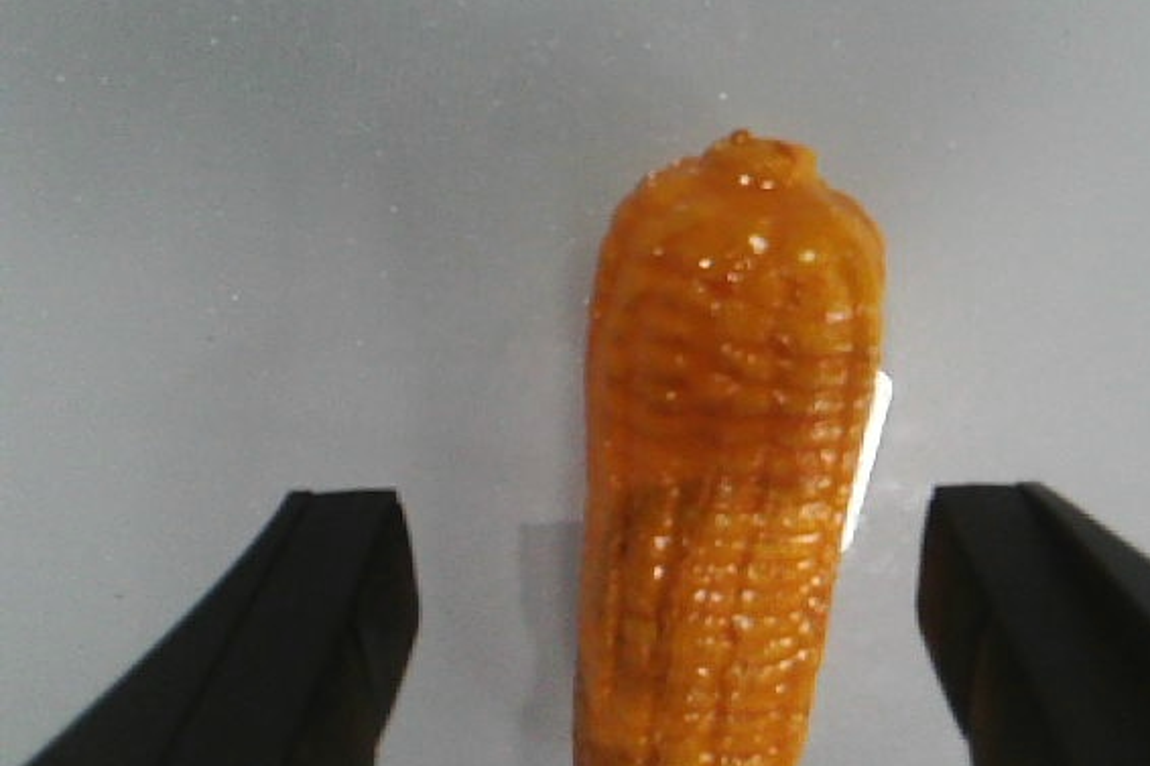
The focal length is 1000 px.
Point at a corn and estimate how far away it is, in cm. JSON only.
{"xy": [734, 340], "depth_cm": 13.1}
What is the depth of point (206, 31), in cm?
16.4
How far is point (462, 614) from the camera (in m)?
0.19
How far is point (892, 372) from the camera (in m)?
0.18
